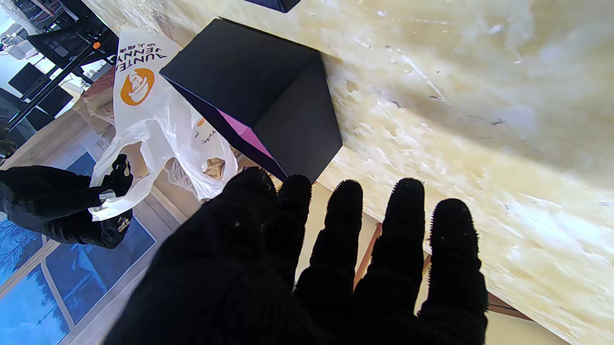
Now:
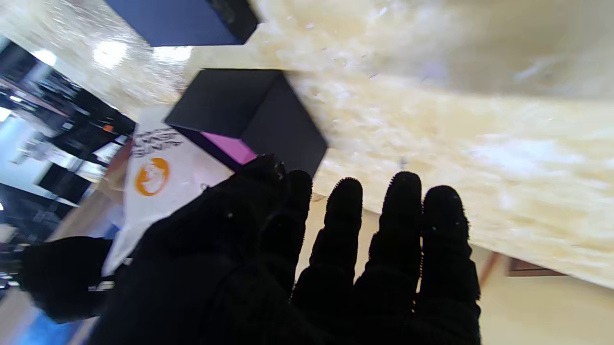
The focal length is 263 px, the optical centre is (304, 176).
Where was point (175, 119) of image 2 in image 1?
[174, 73]
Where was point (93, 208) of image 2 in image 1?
[66, 130]
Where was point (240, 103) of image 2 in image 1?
[260, 79]
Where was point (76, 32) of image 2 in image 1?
out of view
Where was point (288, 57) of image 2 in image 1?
[334, 40]
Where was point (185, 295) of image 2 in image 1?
on the gripper
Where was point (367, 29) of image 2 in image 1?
[458, 43]
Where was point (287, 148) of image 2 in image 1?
[301, 143]
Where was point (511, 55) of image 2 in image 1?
out of view
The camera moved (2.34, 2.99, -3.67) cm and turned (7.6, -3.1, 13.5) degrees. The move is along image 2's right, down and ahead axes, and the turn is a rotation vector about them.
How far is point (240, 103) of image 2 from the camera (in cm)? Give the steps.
In image 1: (260, 79)
Lens distortion: small
With the camera's turn undone = (260, 79) rotated by (-7.6, 3.1, -13.5) degrees = (259, 128)
Shift in y = 128 - 103 = 25 px
Pixels from centre = 128 - 176 = -48 px
Depth = (focal length × move down - pixels from centre × move ahead) / shift = (263 × 2.99 - (-48) × (-3.67)) / 25 = (786.37 - 176.16) / 25 = 610.21 / 25 = 24.4 cm
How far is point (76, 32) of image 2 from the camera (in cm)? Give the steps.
In image 1: out of view, so can't triangulate
Estimated depth ≈ 38.1 cm
